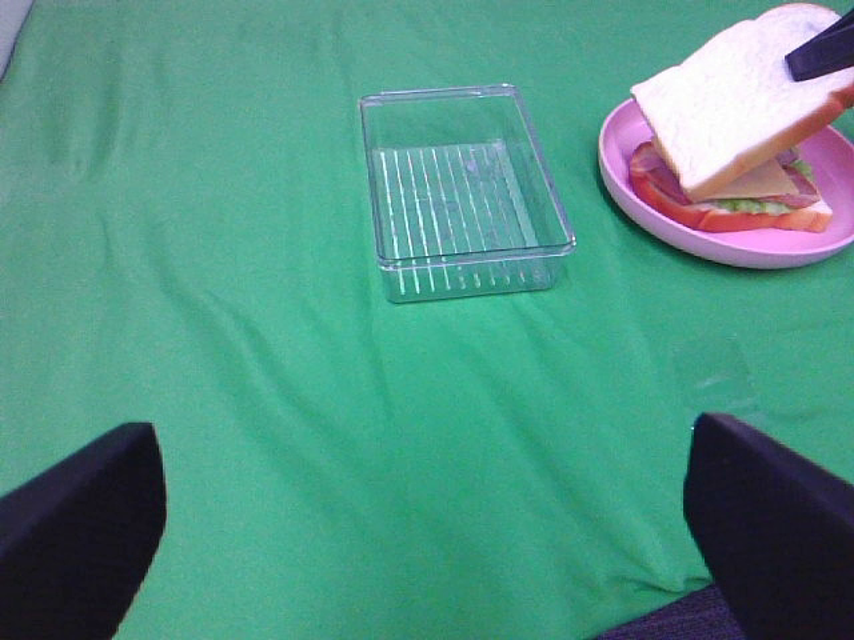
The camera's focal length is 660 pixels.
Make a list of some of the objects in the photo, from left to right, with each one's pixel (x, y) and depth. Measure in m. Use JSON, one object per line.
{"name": "green tablecloth", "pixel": [186, 248], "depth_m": 0.494}
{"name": "clear plastic container", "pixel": [466, 202], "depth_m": 0.532}
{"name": "sandwich", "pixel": [727, 123], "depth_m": 0.467}
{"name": "pink plate", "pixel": [830, 155], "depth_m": 0.547}

